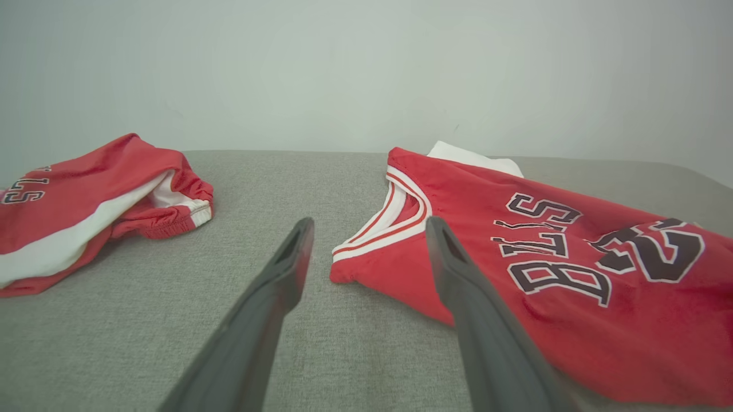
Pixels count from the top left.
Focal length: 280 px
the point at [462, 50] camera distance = 20.7 inches.
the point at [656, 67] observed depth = 22.0 inches.
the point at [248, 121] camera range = 22.3 inches.
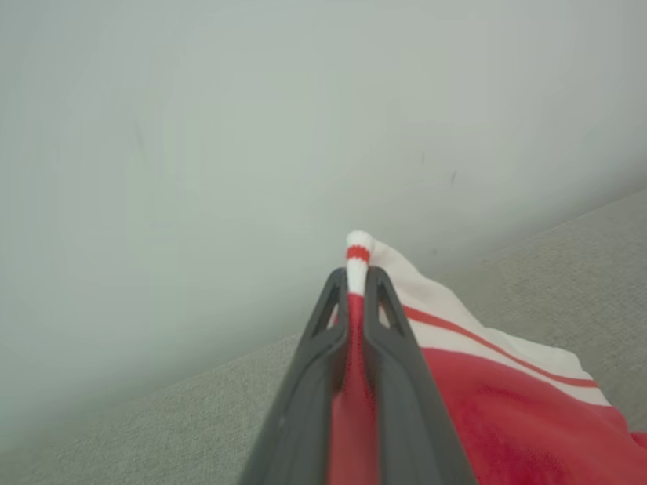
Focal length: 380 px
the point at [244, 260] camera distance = 15.5 inches.
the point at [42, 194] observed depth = 12.6 inches.
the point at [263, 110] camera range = 13.1 inches.
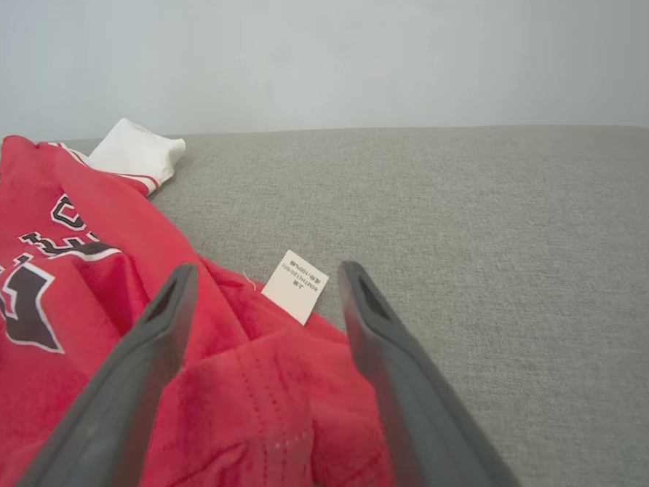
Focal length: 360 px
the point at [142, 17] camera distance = 19.2 inches.
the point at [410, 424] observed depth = 2.5 inches.
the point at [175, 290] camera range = 3.6 inches.
